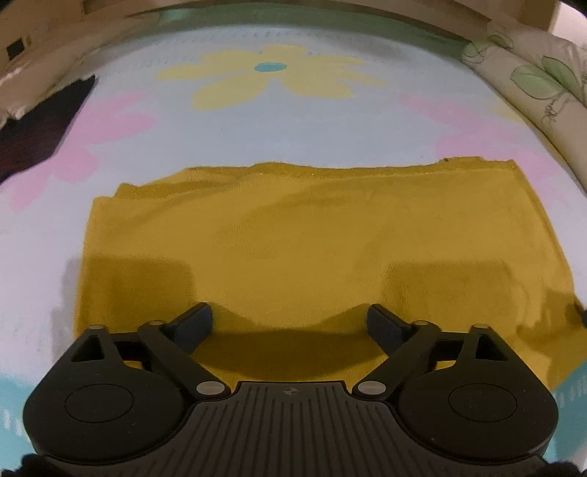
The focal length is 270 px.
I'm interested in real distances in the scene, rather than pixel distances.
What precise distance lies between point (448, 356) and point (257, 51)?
1.630ft

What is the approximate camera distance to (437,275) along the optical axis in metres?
0.169

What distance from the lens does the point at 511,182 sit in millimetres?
220

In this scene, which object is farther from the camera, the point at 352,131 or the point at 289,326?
the point at 352,131

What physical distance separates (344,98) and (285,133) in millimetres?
112

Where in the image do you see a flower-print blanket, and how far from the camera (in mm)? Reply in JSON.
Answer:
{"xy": [294, 121], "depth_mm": 265}

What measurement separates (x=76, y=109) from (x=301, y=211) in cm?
39.6

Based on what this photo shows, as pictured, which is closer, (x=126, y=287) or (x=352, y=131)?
(x=126, y=287)

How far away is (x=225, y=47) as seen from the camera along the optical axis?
1.303 ft

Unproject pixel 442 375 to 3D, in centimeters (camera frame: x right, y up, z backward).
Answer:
(4.1, -3.5, -6.1)

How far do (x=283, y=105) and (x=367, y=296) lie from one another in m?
0.235

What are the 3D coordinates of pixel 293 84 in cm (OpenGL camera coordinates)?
(0.2, 21.3, -31.4)

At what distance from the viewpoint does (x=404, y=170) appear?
8.95 inches

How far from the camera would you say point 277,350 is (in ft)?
0.452

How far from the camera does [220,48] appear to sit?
39.4 centimetres

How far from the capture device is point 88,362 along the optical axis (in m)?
0.059

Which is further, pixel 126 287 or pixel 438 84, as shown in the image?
pixel 438 84

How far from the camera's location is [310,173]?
20.6 centimetres

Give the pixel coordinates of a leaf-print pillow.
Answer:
(543, 88)
